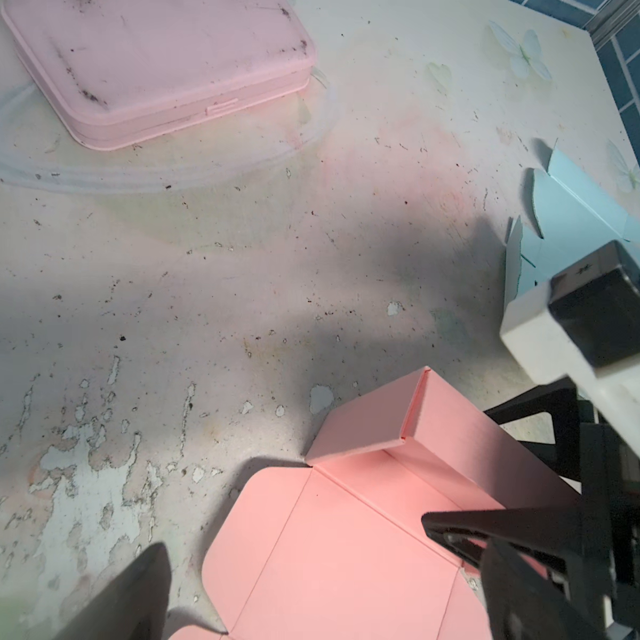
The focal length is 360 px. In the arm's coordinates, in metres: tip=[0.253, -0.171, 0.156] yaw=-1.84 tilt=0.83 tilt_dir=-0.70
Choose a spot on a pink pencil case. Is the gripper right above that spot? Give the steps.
Pink pencil case: pixel (136, 68)
Spot straight below the gripper: (220, 501)
Gap right in the image ~ -0.077 m
Gap up in the image ~ 0.252 m
Image right, in the arm's axes = (cos(yaw), sin(yaw)) = (cos(-1.84), sin(-1.84)) = (-0.266, -0.964)
Image up, in the arm's axes = (-sin(yaw), cos(yaw)) = (0.964, -0.266)
Move = gap right * image right + gap up * image up = -0.077 * (-0.266, -0.964) + 0.252 * (0.964, -0.266) = (0.263, 0.007) m
New position = tip + move = (0.253, -0.171) + (0.263, 0.007) = (0.516, -0.164) m
Length of the move = sqrt(0.263**2 + 0.007**2) = 0.263 m
Lined up (within 0.02 m)? 0.263 >= 0.02, so no
